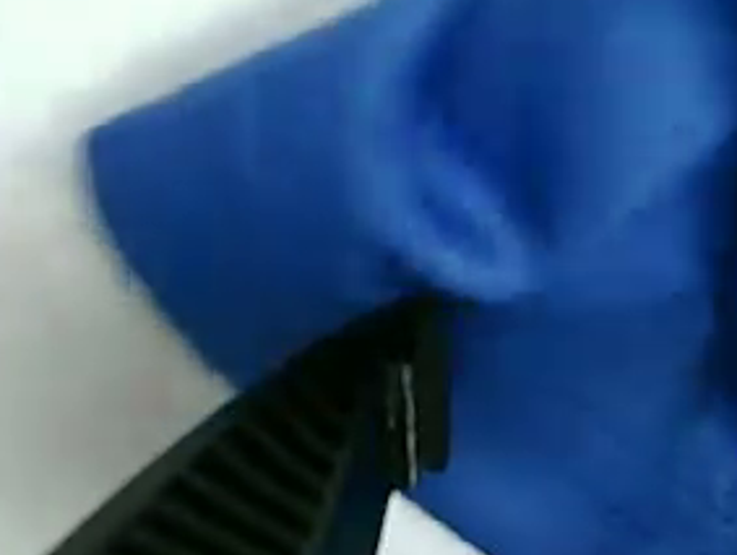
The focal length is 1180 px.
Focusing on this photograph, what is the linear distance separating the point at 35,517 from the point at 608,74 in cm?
8.3

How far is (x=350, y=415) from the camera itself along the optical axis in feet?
0.358

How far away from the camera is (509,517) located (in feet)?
0.454

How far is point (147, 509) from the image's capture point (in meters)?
0.099

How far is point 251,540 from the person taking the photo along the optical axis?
3.81 inches

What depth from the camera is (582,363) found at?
129mm

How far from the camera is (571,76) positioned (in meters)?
0.110

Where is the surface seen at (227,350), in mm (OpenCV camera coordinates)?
(-15, 8, 130)

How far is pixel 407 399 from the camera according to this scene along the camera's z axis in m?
0.118

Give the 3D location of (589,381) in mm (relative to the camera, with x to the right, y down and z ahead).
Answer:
(24, 11, 130)

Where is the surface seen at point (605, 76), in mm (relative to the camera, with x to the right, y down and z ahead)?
(22, -19, 109)

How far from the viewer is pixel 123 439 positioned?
13.8 cm

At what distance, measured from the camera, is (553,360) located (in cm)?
12.9
